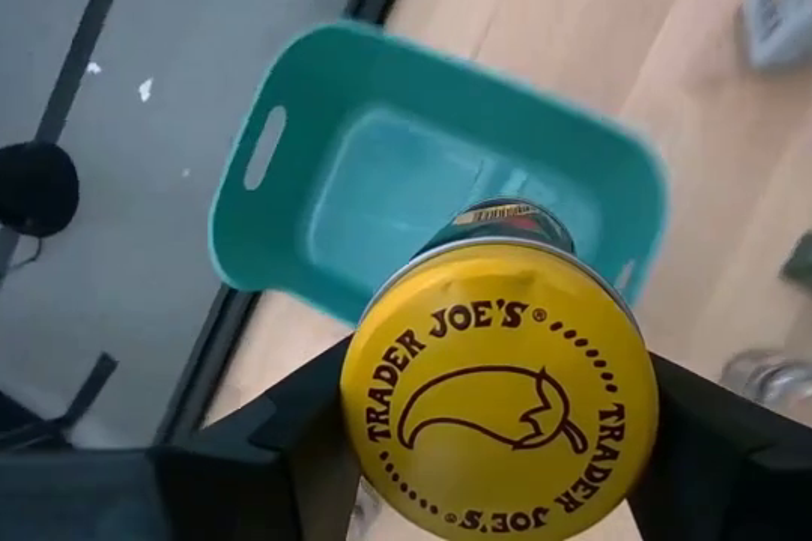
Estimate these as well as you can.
What's the fingertip-to-target distance if the target is the yellow-topped jar at column 496, row 394 (cm)? Reply in plain English. About 4.1 centimetres.
